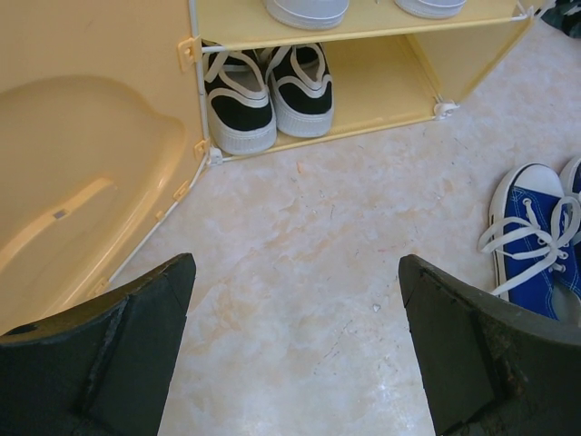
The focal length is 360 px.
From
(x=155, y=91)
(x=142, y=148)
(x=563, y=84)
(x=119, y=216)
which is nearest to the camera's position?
(x=155, y=91)

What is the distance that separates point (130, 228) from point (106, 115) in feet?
0.405

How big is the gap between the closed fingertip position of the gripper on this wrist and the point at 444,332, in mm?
64

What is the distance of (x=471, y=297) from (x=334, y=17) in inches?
10.79

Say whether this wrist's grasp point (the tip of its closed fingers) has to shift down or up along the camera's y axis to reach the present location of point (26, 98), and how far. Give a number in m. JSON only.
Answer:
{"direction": "up", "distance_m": 0.079}

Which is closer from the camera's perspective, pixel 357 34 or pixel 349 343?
pixel 357 34

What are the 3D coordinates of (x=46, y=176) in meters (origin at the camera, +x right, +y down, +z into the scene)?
(-0.152, -0.026, 0.215)

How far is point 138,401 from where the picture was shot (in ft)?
0.325

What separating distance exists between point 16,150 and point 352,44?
1.536 ft

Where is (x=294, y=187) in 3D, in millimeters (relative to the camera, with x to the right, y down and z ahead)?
(-1, -38, 428)

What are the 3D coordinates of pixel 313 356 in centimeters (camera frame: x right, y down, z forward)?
(1.9, 14.1, 36.2)

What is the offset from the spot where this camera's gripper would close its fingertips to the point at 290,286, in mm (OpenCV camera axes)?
(-6, 54, 234)

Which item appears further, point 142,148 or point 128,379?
point 142,148

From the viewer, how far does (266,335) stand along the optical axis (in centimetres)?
36.1

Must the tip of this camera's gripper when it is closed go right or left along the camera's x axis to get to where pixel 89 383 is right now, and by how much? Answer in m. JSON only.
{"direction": "left", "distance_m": 0.046}

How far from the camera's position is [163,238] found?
37.7 cm

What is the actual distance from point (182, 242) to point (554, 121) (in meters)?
0.584

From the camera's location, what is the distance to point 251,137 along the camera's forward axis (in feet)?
1.292

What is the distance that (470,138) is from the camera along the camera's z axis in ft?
1.664

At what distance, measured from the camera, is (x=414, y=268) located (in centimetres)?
12.9

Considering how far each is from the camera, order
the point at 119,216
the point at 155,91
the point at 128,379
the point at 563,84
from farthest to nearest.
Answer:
the point at 563,84 > the point at 119,216 > the point at 155,91 > the point at 128,379

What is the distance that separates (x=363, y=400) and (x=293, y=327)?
10.0cm

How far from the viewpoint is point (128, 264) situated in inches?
14.20

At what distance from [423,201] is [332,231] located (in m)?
0.132

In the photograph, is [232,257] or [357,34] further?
[232,257]

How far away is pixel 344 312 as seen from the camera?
0.384 metres

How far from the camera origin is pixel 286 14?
289 millimetres
